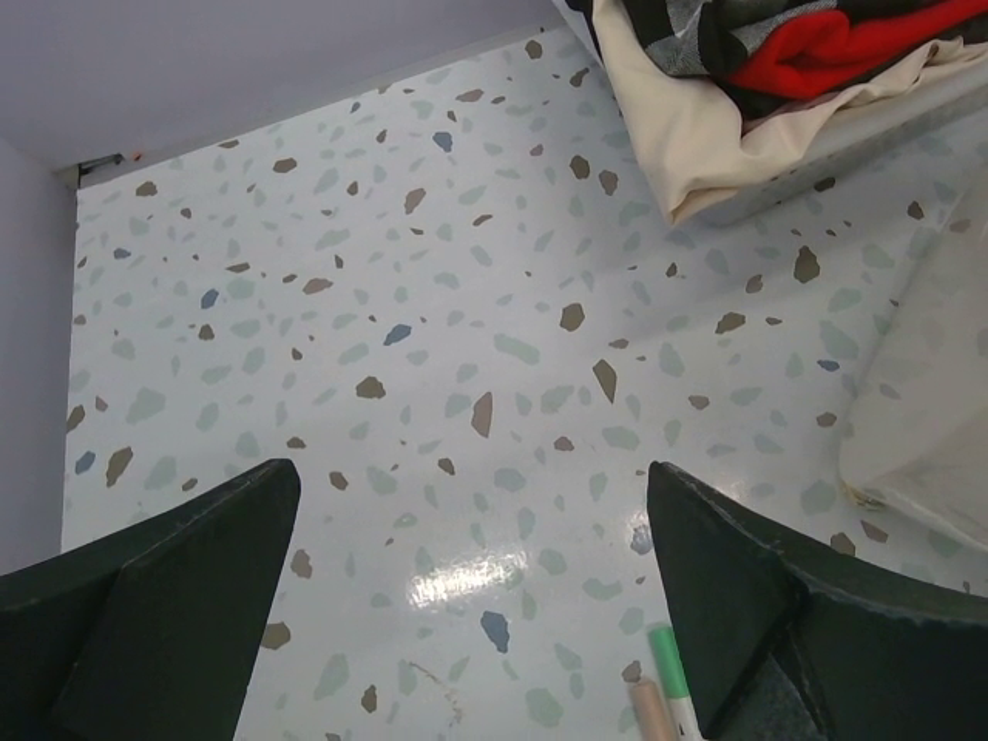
### What side-to-side motion aligns the claw with the marker at 659,636? Answer in a sentence.
The side-to-side move that centers the gripper on the marker at 659,636 is 0.084 m right.

### How far to go forward till I'm level with the marker at 659,636? Answer in a sentence.
The along-axis distance from the fingertips to the marker at 659,636 works out to 0.017 m.

### How far does the beige pencil sit from the gripper fingertips? Answer in a sentence.
Measured from the fingertips, the beige pencil is 0.201 m away.

